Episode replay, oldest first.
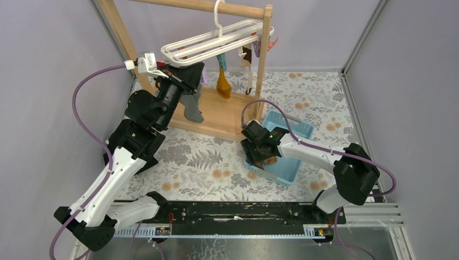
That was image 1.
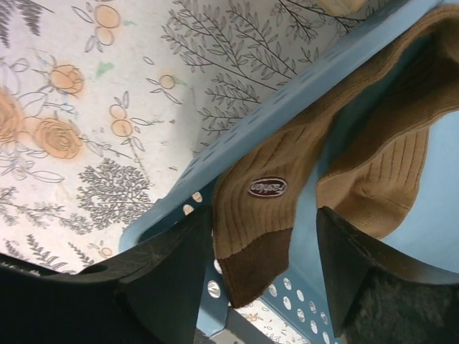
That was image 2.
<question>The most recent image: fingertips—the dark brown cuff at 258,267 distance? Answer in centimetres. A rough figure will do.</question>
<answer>3</answer>
